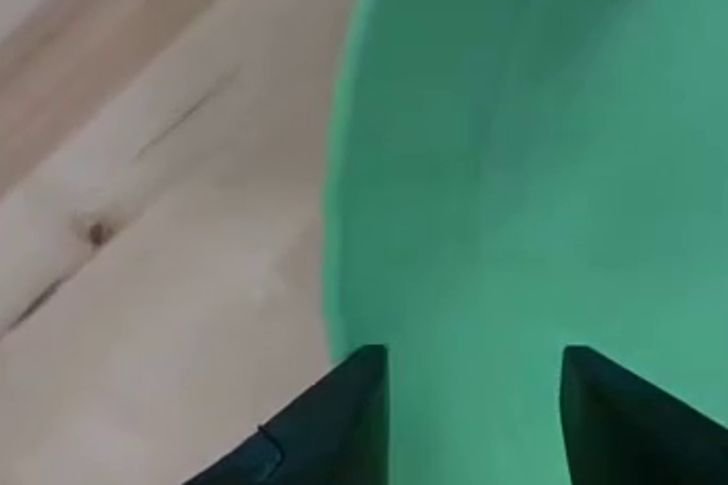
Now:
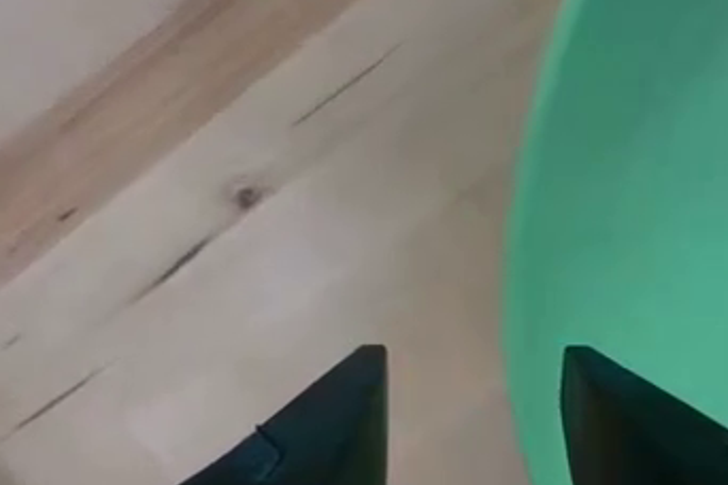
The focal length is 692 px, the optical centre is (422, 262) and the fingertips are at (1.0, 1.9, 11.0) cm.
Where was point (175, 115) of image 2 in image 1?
[18, 148]
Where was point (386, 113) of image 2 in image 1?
[230, 141]
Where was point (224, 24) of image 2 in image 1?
[59, 51]
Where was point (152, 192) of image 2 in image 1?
[0, 231]
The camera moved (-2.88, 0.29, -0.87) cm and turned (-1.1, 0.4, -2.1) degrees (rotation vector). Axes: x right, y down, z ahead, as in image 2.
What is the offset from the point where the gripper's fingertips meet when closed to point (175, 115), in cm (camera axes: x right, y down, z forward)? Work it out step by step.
Match in image 1: (18, 148)
Lens distortion: small
Corrected for the turn = (18, 148) rotated by (1.1, -0.4, 2.1) degrees = (15, 119)
Parallax in x = 15 - 175 = -160 px
Pixels from centre = 15 - 422 = -407 px
Depth = (focal length × move right - pixels from centre × move ahead) / parallax = (692 × (-2.88) - (-407) × (-0.87)) / (-160) = (-1992.96 - 354.09) / (-160) = -2347.05 / (-160) = 14.7 cm
Right of the camera = (x - centre x) × depth / focal length = (175 - 422) × 14.7 / 692 = -5.2 cm
Down from the camera = (y - centre y) × depth / focal length = (115 - 262) × 14.7 / 692 = -3.1 cm
From the fingertips = (right, down, depth) - fingertips = (-5.2, -3.1, 14.7) - (1.0, 1.9, 11.0) = (-6.2, -5.0, 3.7) cm
If I closed now, would that point be between the fingertips? no
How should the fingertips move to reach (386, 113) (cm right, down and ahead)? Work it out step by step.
Match in image 1: (230, 141)
Lens distortion: small
Corrected for the turn = (230, 141) rotated by (1.1, -0.4, 2.1) degrees = (229, 120)
Parallax in x = 229 - 386 = -157 px
Pixels from centre = 229 - 422 = -193 px
Depth = (focal length × move right - pixels from centre × move ahead) / parallax = (692 × (-2.88) - (-193) × (-0.87)) / (-157) = (-1992.96 - 167.91) / (-157) = -2160.87 / (-157) = 13.8 cm
Right of the camera = (x - centre x) × depth / focal length = (386 - 422) × 13.8 / 692 = -0.7 cm
Down from the camera = (y - centre y) × depth / focal length = (113 - 262) × 13.8 / 692 = -3.0 cm
From the fingertips = (right, down, depth) - fingertips = (-0.7, -3.0, 13.8) - (1.0, 1.9, 11.0) = (-1.7, -4.9, 2.8) cm
If I closed now, would that point be between the fingertips? no
